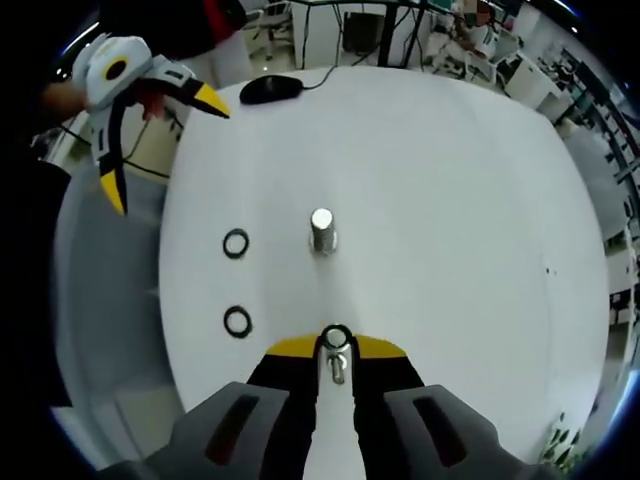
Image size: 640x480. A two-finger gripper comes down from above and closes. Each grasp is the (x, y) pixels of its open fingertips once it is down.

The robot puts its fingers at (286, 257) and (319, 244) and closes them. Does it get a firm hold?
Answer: No

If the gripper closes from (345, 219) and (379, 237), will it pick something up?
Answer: No

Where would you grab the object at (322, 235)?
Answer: [[307, 240], [339, 228]]

